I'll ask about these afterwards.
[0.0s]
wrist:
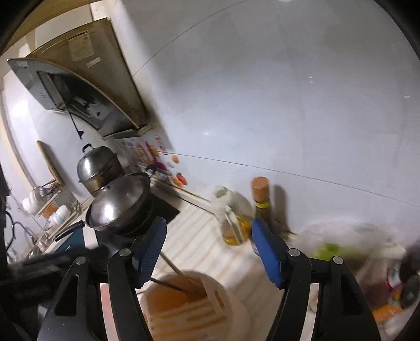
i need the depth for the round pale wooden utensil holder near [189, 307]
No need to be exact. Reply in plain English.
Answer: From the viewpoint of this photo, the round pale wooden utensil holder near [189, 307] is 17 cm away.
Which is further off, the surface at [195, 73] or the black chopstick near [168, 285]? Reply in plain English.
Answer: In terms of distance to the camera, between the surface at [195, 73] and the black chopstick near [168, 285] the larger belongs to the surface at [195, 73].
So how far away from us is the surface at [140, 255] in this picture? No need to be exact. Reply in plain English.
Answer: The estimated depth of the surface at [140, 255] from the camera is 7 cm.
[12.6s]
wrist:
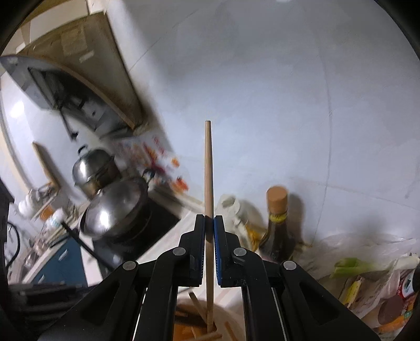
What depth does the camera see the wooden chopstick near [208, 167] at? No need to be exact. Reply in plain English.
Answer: The wooden chopstick near [208, 167] has a depth from the camera of 14 cm.
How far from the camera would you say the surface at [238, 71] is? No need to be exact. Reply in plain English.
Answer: The camera's distance to the surface at [238, 71] comes out to 19 cm.
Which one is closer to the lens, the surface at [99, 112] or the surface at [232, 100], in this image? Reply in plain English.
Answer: Between the surface at [99, 112] and the surface at [232, 100], the one closer to the camera is the surface at [232, 100].
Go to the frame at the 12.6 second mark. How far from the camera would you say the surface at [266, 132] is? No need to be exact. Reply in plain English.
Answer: The z-distance from the camera to the surface at [266, 132] is 23 cm.
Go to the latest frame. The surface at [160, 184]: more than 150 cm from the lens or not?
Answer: No
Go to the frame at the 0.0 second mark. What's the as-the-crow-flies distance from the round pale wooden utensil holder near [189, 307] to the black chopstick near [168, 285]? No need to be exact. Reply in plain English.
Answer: The Euclidean distance from the round pale wooden utensil holder near [189, 307] to the black chopstick near [168, 285] measures 6 cm.
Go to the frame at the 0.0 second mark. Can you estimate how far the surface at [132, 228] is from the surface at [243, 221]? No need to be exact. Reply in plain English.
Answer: The distance of the surface at [243, 221] from the surface at [132, 228] is about 42 cm.
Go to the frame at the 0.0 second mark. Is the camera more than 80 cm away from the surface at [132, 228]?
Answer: No
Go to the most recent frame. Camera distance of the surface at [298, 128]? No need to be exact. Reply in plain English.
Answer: The surface at [298, 128] appears at a camera distance of 19 cm.
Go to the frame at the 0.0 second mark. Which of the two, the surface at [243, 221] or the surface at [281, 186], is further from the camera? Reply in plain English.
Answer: Between the surface at [243, 221] and the surface at [281, 186], the more distant from the lens is the surface at [243, 221].
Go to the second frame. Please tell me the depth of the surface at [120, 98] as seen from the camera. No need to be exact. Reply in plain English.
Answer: The estimated depth of the surface at [120, 98] from the camera is 36 cm.
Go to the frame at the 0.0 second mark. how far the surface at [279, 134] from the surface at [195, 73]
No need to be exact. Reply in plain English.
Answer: Measured point to point, the surface at [279, 134] and the surface at [195, 73] are 19 cm apart.
